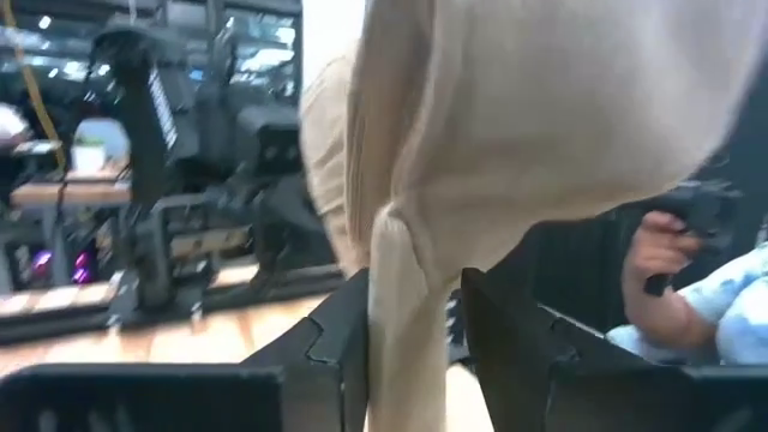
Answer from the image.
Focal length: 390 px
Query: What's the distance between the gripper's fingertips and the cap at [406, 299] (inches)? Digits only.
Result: 0.9
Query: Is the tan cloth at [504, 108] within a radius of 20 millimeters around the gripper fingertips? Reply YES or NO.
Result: NO
